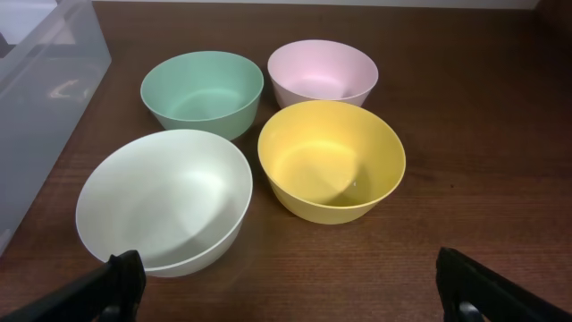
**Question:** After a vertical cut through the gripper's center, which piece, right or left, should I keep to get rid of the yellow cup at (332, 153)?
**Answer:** Left.

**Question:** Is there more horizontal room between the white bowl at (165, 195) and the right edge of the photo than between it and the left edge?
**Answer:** Yes.

